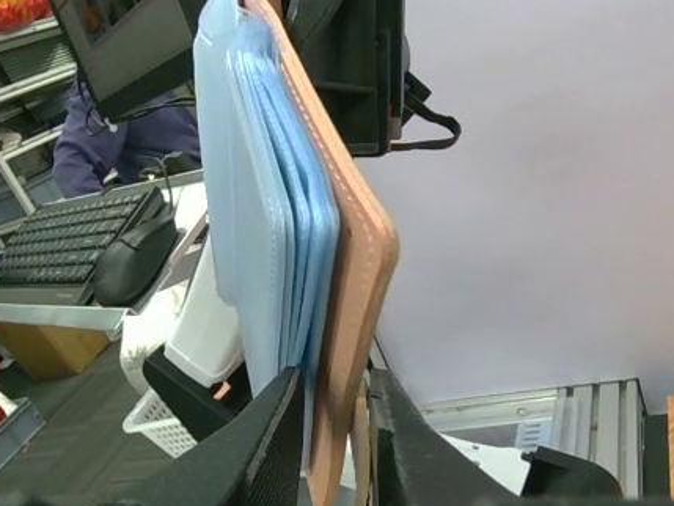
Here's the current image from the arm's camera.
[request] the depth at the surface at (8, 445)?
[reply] approximately 334.9 cm
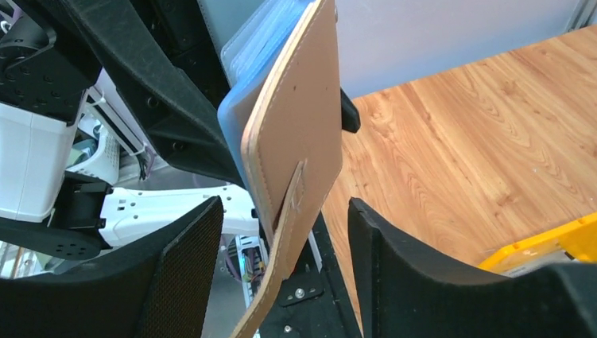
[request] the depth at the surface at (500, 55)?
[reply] approximately 72.6 cm
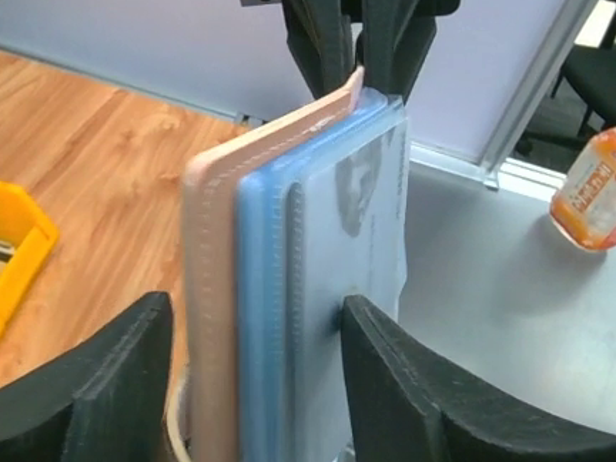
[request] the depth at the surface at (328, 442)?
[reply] approximately 14.4 cm
